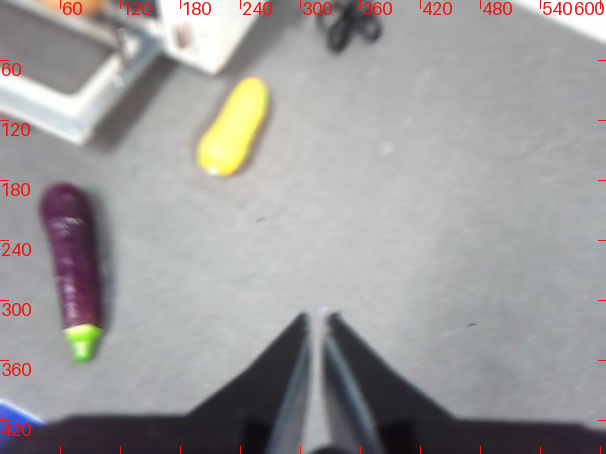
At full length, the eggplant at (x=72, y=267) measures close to 15.6 centimetres.
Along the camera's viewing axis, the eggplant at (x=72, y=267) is 42.3 centimetres out.
